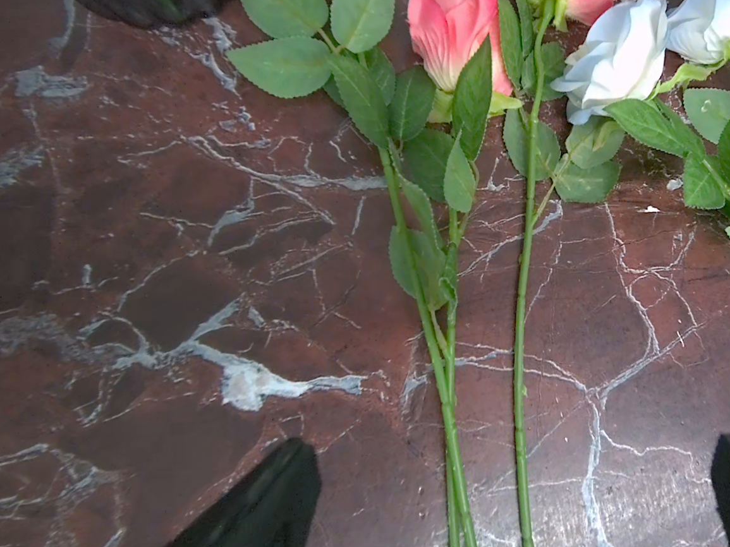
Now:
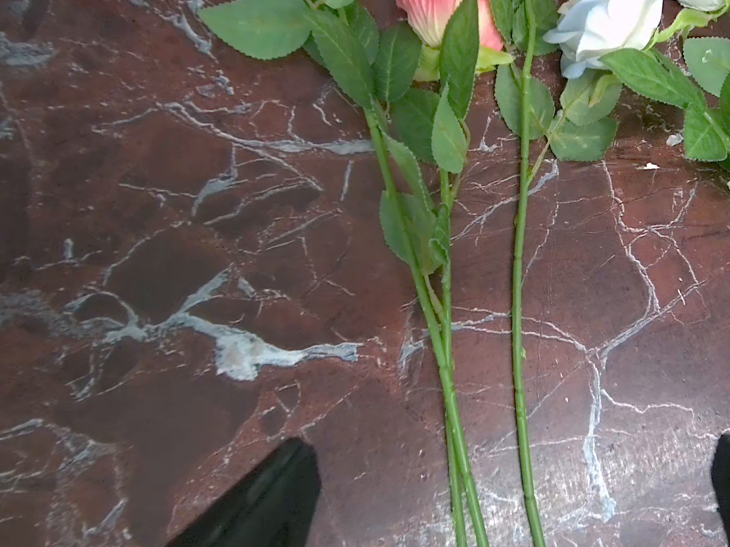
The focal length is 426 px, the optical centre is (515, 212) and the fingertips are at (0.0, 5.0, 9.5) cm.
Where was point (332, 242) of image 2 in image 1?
[342, 275]
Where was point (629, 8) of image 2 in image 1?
[633, 62]
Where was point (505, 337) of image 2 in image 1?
[507, 374]
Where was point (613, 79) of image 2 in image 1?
[616, 127]
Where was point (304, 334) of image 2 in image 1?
[310, 365]
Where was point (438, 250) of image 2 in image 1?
[447, 288]
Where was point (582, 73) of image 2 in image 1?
[587, 120]
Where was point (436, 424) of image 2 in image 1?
[436, 461]
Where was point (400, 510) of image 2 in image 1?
out of view
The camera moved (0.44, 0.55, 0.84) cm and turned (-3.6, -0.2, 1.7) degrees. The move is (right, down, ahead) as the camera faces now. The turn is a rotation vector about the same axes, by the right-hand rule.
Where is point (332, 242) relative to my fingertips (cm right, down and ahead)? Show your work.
In image 1: (342, 275)
Lens distortion: small
Corrected for the turn = (342, 275) rotated by (3.6, 0.2, -1.7) degrees = (347, 253)
Shift in x = 347 − 332 = 15 px
Pixels from centre = 347 − 515 = -168 px
Depth = (focal length × move right − pixels from centre × move ahead) / shift = (426 × 0.44 − (-168) × 0.84) / 15 = (187.44 − (-141.12)) / 15 = 328.56 / 15 = 21.9 cm
Right of the camera = (x − centre x) × depth / focal length = (332 − 515) × 21.9 / 426 = -9.4 cm
Down from the camera = (y − centre y) × depth / focal length = (242 − 212) × 21.9 / 426 = 1.5 cm
Offset = (right, down, depth) − fingertips = (-9.4, 1.5, 21.9) − (0.0, 5.0, 9.5) = (-9.4, -3.5, 12.4) cm
Would closing now pinch that exact spot? no
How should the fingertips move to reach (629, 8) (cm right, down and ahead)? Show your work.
In image 1: (633, 62)
Lens distortion: small, but non-square pixels can throw off triangulation
Depth by eye ≈ 22.4 cm
Right of the camera ≈ 6.0 cm
Down from the camera ≈ -10.1 cm
Offset = (right, down, depth) − fingertips = (6.0, -10.1, 22.4) − (0.0, 5.0, 9.5) = (6.0, -15.1, 12.9) cm
Would closing now pinch that exact spot? no
